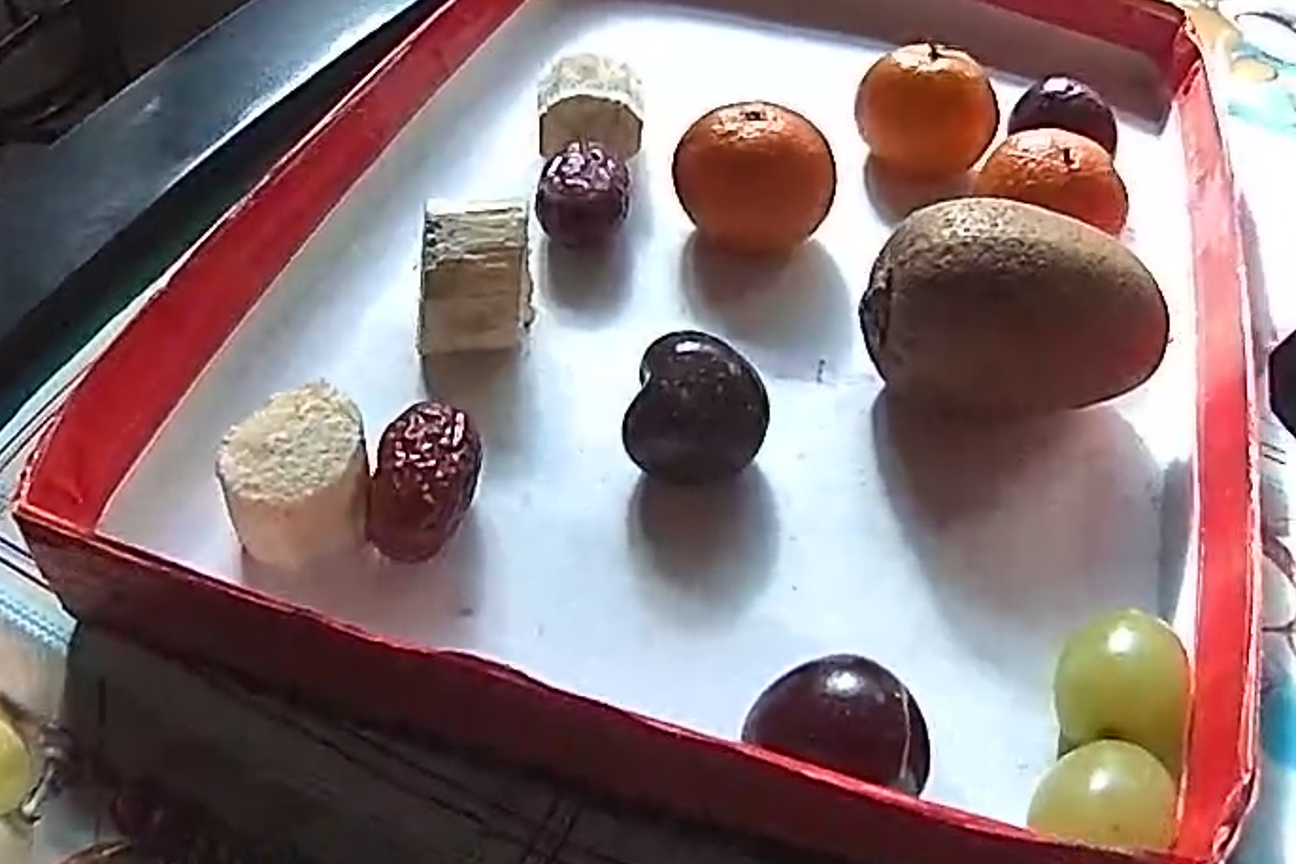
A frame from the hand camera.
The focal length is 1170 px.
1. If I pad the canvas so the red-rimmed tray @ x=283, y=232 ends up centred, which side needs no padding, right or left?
Right
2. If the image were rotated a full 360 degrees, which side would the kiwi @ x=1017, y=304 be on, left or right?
Right
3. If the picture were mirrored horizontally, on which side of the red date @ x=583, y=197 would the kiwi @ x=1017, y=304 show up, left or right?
Left
